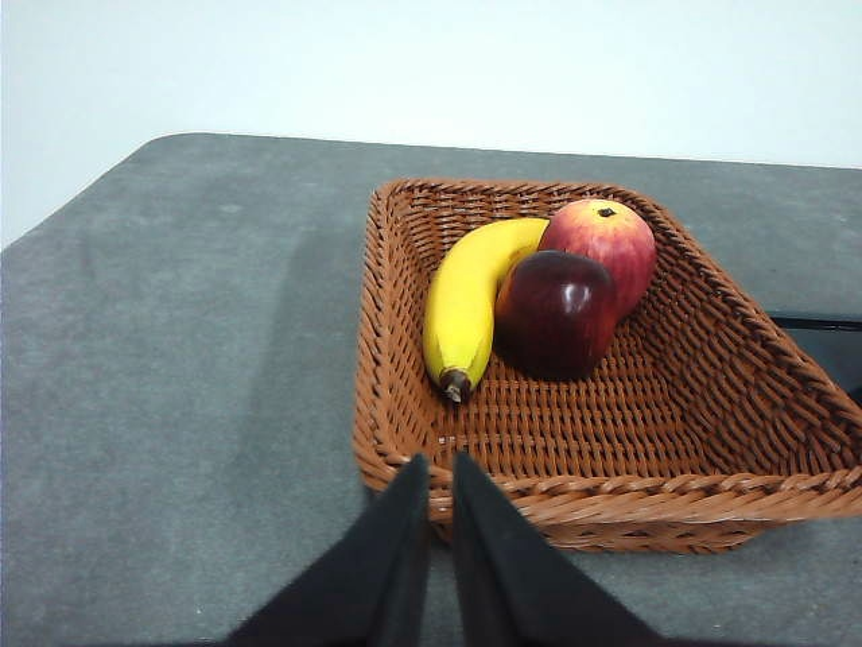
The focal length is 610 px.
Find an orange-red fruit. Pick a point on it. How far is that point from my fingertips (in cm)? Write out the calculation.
Where the fingertips would meet: pixel (445, 471), depth: about 12.3 cm
Orange-red fruit: pixel (606, 241), depth: about 34.1 cm
Forward = object depth - fingertip depth = 34.1 - 12.3 = 21.8 cm
Right of the fingertips: about 9.1 cm
Down from the fingertips: about -7.5 cm
Straight-line distance = sqrt(forward^2 + right^2 + down^2) = sqrt(21.8^2 + 9.1^2 + (-7.5)^2) = 24.8 cm
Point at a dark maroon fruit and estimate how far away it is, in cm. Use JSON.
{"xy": [559, 314], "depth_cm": 30.5}
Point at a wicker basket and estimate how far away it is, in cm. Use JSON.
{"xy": [754, 406], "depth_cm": 27.5}
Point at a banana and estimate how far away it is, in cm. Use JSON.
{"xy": [470, 303], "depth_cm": 32.1}
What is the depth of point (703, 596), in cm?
24.0
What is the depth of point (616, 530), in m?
0.231
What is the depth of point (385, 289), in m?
0.297
